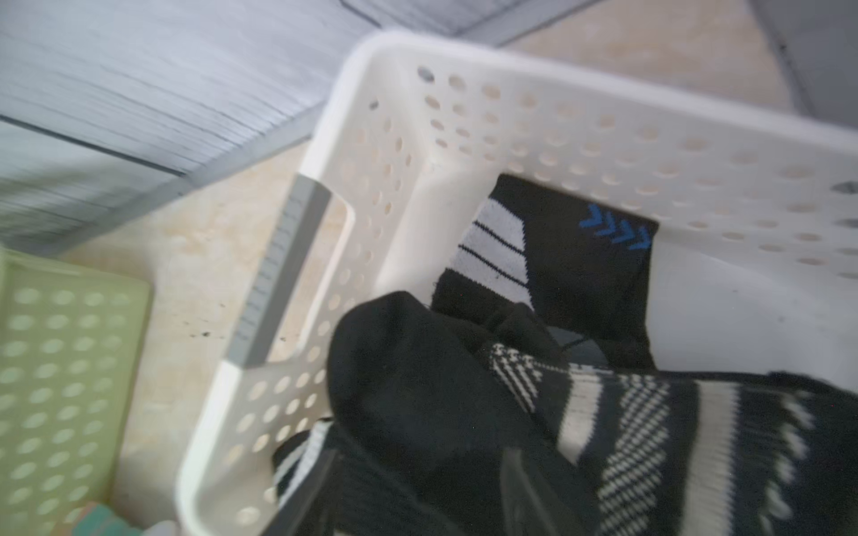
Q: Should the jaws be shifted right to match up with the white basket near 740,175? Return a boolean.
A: true
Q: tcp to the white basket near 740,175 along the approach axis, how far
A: Looks like 0.051 meters.
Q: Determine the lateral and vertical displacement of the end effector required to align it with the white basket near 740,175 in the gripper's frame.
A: Shift 0.113 meters to the right and 0.073 meters up.
